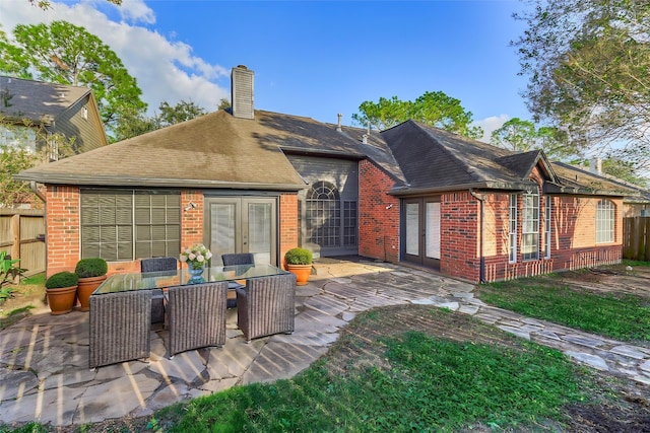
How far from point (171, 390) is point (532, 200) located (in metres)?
10.0

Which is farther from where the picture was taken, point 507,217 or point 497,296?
point 507,217

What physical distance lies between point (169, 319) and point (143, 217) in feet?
13.8

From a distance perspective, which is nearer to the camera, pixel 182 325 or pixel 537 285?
pixel 182 325

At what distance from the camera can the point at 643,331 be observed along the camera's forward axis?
14.9ft

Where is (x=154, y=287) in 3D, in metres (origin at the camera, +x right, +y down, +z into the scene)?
(-2.31, 0.96, 3.82)

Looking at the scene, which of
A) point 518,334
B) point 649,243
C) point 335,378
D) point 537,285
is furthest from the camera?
point 649,243

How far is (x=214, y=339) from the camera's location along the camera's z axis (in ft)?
12.5

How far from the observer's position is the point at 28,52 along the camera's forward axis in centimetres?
2034

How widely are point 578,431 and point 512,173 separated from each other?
7.50 m

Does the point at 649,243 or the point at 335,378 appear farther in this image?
the point at 649,243

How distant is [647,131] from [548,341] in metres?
6.66

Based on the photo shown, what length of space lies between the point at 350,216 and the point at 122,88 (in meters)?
23.5

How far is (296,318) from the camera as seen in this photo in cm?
496

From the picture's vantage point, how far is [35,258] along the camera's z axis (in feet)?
26.8

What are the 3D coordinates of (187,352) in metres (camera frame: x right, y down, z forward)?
(-1.83, 1.81, 3.76)

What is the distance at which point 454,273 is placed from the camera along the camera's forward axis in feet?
26.2

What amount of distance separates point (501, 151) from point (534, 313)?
8312 mm

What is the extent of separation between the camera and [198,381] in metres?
3.10

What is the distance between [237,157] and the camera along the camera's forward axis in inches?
335

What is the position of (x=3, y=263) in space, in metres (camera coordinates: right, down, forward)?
(-6.77, 0.98, 5.94)

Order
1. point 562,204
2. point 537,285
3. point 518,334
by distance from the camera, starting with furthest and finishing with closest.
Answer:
point 562,204 → point 537,285 → point 518,334

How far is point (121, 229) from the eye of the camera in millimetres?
6527
